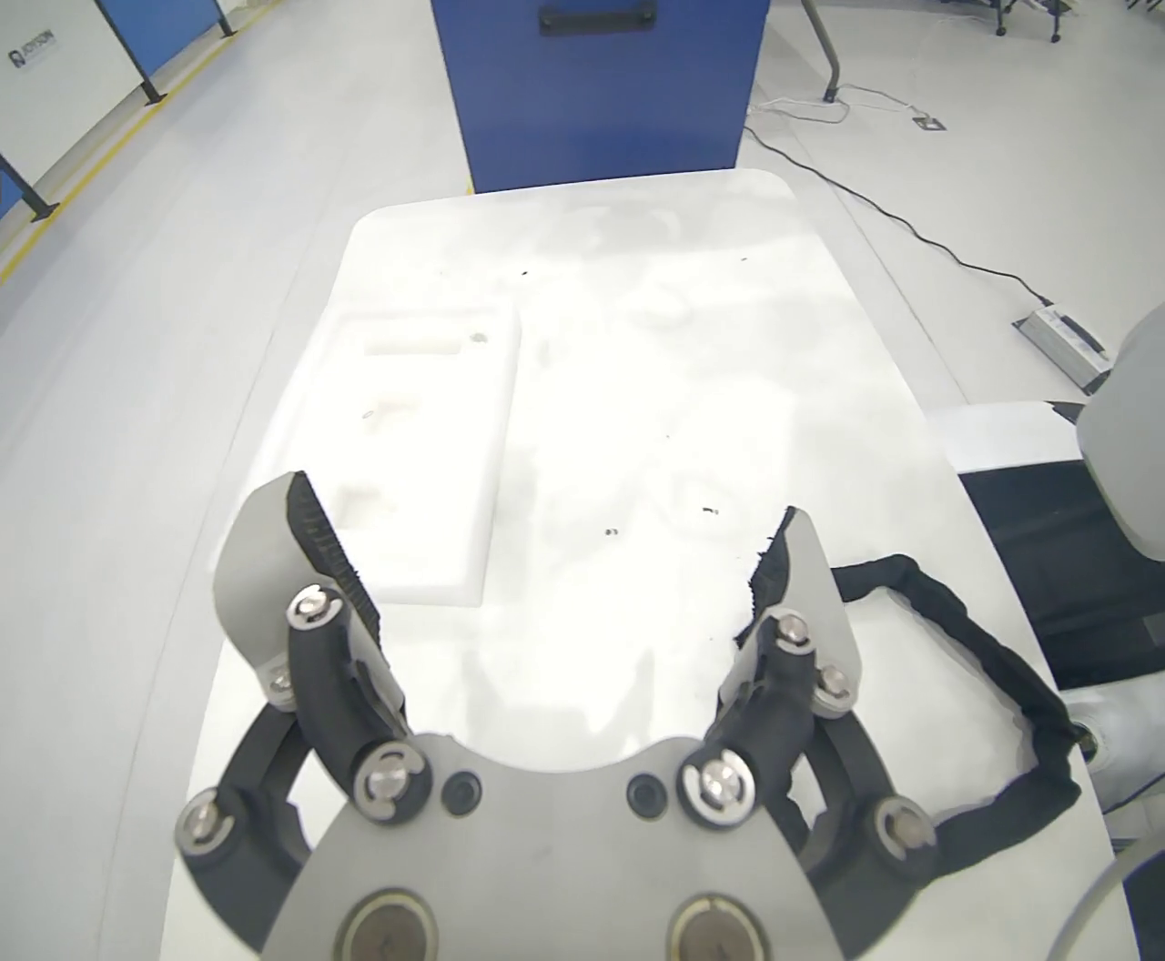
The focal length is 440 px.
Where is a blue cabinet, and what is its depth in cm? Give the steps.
Position in the image: (596, 85)
Endpoints: (452, 96), (749, 96)
Span in the image = 749 - 452 = 297 px
Physical span ≈ 40.2 cm
Depth = focal length * physical span / span in the image = 440 * 40.2 / 297 = 59.6 cm
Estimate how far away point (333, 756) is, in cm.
6.6
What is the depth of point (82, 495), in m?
1.165
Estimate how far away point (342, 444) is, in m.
0.367
